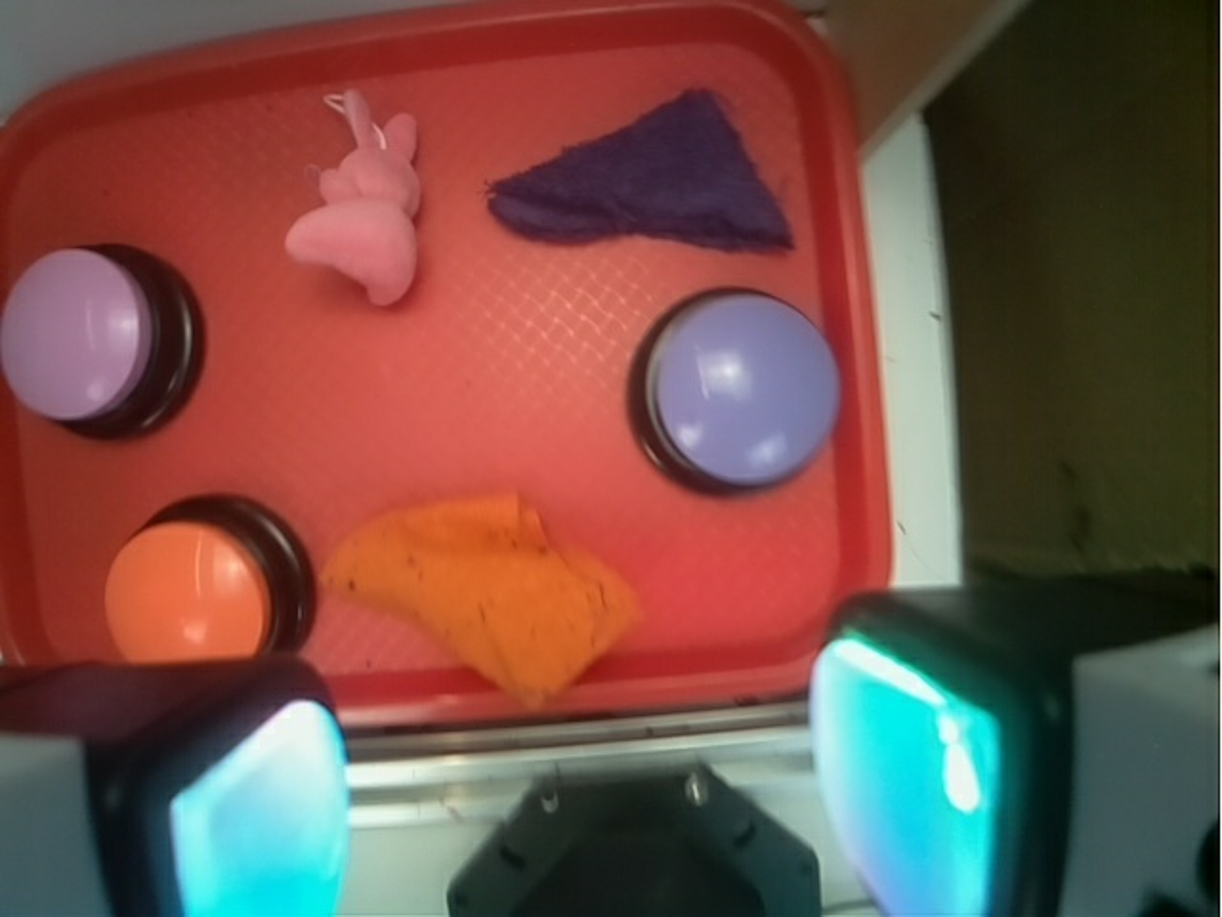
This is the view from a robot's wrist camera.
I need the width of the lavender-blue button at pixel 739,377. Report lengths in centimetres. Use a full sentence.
Measured across, the lavender-blue button at pixel 739,377 comes to 7.6 centimetres.

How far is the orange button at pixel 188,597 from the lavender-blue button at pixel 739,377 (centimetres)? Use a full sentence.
In the real scene, the orange button at pixel 188,597 and the lavender-blue button at pixel 739,377 are separated by 23.4 centimetres, point to point.

